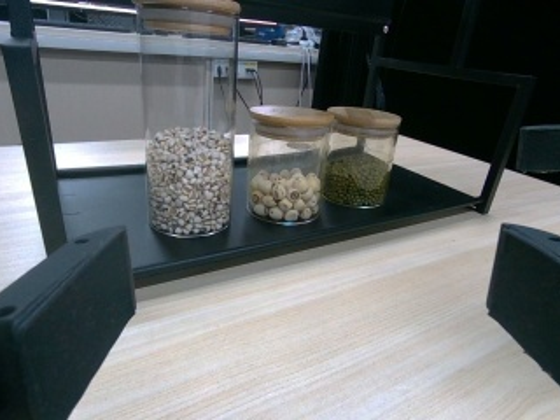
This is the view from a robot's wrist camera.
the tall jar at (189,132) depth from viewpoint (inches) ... 11.1
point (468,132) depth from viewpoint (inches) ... 44.6
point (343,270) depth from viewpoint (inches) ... 12.1
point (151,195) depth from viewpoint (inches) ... 12.2
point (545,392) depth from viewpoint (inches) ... 8.2
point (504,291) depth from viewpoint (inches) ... 3.9
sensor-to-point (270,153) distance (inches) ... 13.3
